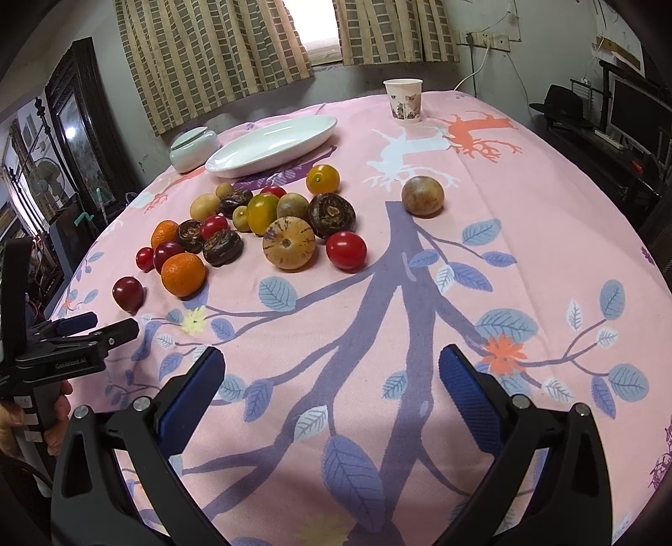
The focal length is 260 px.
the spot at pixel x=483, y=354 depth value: 13 cm.
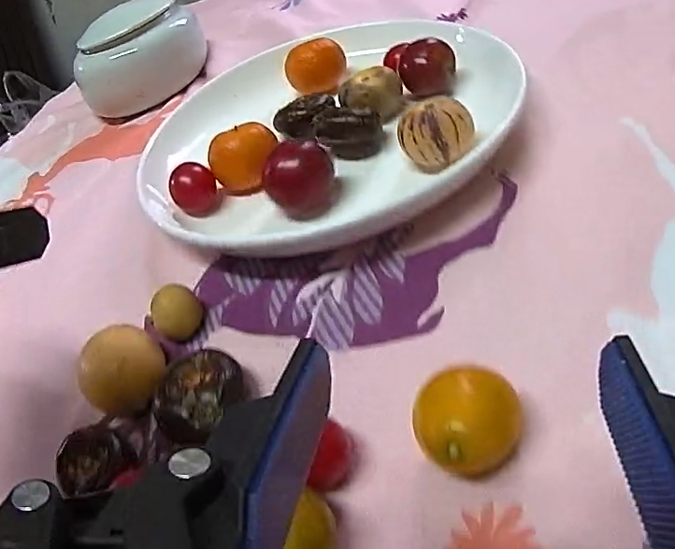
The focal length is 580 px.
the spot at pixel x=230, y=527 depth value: 8 cm.
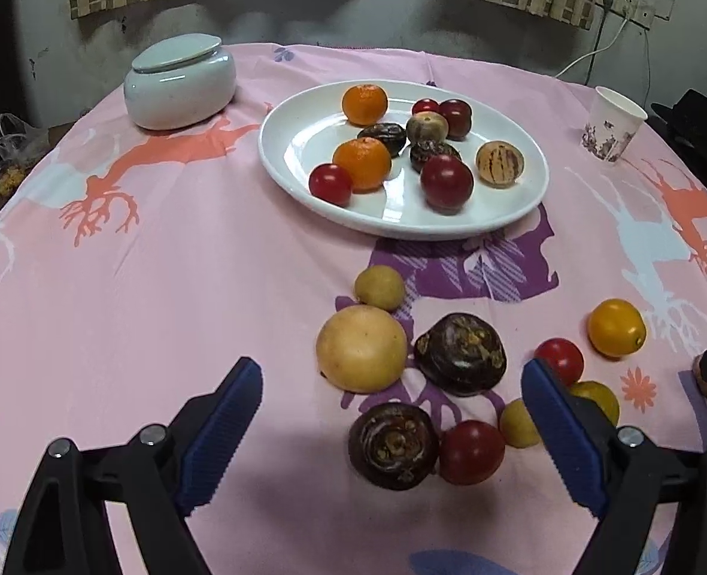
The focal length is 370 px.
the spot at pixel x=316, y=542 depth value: 14 cm.
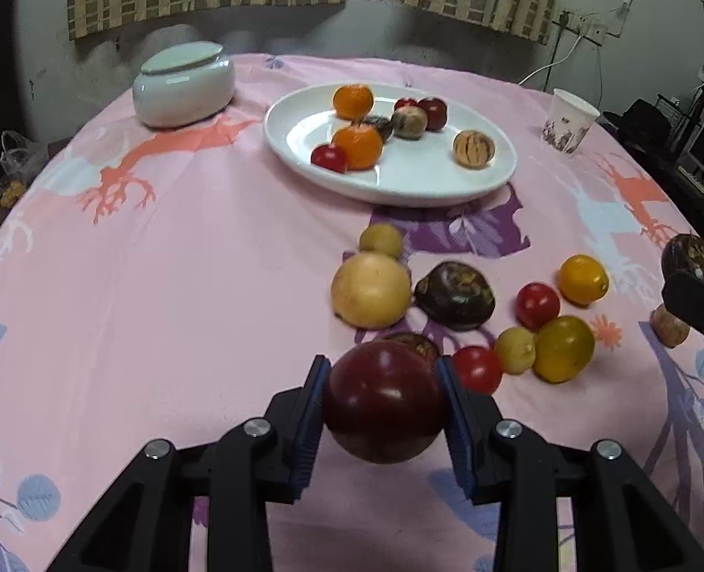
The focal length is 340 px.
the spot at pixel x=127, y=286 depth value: 20 cm.
